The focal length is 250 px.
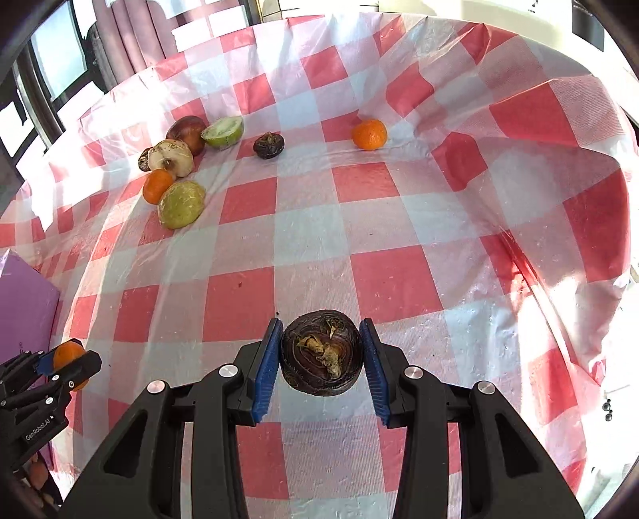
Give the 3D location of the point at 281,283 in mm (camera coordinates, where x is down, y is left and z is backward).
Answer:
(13, 28, -177)

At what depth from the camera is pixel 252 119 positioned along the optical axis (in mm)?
315

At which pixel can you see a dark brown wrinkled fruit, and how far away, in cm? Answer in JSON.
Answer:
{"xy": [322, 353], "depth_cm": 9.7}

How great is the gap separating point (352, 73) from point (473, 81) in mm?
189

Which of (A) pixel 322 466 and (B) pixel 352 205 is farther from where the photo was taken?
(B) pixel 352 205

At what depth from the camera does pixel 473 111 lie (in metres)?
0.143

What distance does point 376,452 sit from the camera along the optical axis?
110 millimetres

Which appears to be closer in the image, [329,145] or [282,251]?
[282,251]

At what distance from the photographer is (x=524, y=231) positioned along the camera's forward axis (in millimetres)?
137

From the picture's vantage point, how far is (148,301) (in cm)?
18.3

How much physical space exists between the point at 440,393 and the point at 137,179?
468 mm

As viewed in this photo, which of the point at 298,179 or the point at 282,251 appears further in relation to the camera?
the point at 298,179

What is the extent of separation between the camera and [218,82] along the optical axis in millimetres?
265

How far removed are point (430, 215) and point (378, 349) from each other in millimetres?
145

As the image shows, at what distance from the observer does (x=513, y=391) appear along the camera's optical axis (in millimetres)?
111

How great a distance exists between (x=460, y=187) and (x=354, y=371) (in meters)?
0.203

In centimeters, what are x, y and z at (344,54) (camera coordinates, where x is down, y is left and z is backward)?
(-29.0, -3.3, -24.5)

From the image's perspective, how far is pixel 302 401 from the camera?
0.132 m
